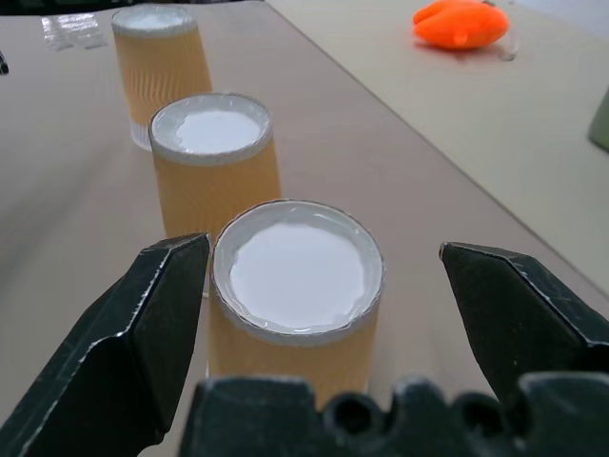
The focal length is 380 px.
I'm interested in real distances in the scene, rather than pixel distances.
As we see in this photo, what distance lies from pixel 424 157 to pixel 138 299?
28.7cm

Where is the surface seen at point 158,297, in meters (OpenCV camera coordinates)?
(-0.025, 0.012, 0.066)

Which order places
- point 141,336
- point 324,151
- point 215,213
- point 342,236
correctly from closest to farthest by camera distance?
1. point 141,336
2. point 342,236
3. point 215,213
4. point 324,151

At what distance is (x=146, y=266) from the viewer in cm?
7.1

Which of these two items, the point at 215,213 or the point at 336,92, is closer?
the point at 215,213

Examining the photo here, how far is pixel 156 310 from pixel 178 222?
113 millimetres

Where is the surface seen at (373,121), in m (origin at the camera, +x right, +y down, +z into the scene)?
(0.070, -0.099, 0.349)

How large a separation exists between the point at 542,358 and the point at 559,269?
0.200m

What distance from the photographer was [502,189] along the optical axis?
284 millimetres

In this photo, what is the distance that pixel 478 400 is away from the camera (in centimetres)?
5.1

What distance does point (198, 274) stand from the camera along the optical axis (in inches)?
3.66

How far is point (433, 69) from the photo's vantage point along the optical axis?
0.448 m

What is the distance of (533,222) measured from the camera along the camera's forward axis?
258 mm

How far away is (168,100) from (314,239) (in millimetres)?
190

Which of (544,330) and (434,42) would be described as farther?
(434,42)

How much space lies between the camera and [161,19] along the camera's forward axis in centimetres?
24.2

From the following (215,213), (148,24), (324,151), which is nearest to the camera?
(215,213)

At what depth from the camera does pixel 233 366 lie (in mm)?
114

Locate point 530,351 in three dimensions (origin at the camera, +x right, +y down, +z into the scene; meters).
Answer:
(0.042, 0.023, 0.067)

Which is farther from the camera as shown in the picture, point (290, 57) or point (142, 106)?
point (290, 57)

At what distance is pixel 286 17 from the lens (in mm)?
565

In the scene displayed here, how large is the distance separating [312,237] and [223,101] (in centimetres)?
9.6

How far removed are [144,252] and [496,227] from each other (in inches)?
9.54
